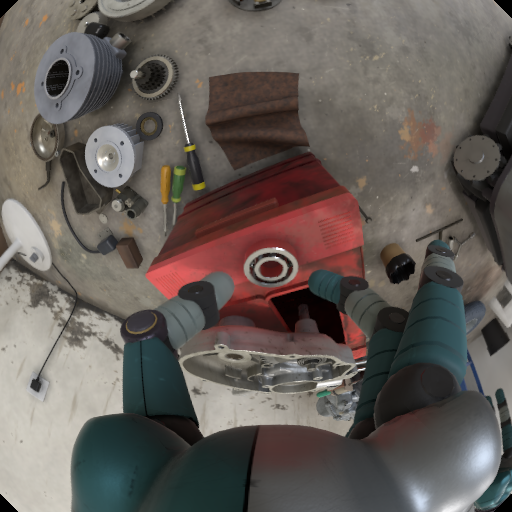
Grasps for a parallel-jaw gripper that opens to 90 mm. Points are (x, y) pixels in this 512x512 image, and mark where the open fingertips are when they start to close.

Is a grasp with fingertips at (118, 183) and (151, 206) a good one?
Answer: No

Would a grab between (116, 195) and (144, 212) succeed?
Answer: Yes

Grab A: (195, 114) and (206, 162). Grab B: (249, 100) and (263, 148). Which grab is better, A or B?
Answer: B

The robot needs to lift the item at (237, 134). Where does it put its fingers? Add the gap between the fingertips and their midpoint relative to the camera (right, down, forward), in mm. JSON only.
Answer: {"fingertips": [[250, 99], [262, 149]], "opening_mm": 90, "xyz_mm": [0, -214, 297]}

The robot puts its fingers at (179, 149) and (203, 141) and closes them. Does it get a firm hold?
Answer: Yes

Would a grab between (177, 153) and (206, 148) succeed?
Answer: Yes

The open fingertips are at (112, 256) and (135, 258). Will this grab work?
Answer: No

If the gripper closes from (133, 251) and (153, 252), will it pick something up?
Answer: No

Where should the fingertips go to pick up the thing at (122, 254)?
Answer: [[118, 240], [139, 244]]

